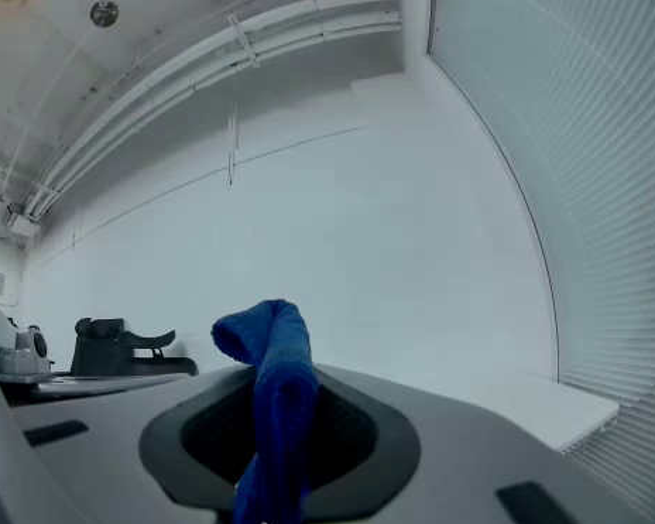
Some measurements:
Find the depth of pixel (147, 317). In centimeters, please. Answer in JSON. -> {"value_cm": 107.3}
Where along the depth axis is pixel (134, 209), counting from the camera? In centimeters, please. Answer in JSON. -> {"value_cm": 129.3}
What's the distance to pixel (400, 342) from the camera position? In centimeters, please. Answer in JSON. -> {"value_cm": 89.9}
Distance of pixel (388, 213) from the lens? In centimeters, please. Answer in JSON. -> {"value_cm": 102.5}
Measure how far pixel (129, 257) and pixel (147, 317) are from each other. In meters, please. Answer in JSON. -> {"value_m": 0.539}
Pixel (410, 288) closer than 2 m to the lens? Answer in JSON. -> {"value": true}
